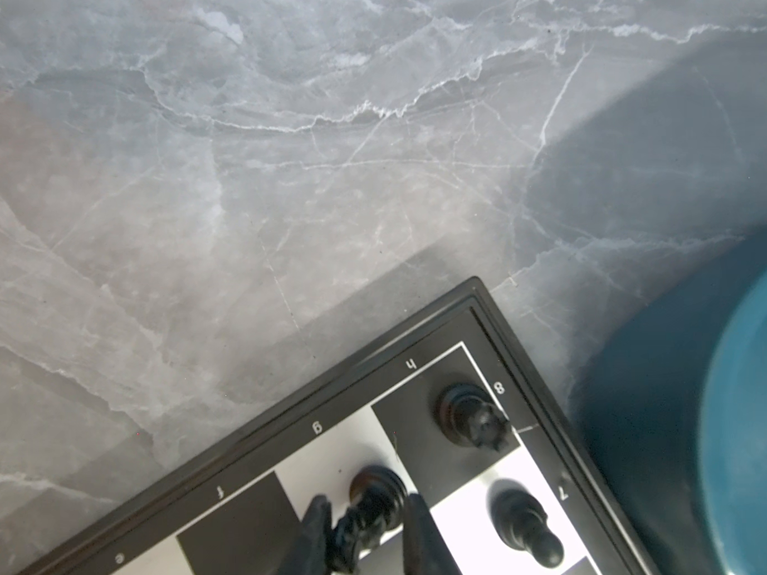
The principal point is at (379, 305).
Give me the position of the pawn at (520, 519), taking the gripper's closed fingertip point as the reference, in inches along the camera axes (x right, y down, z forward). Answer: (1.7, 0.3, 0.5)
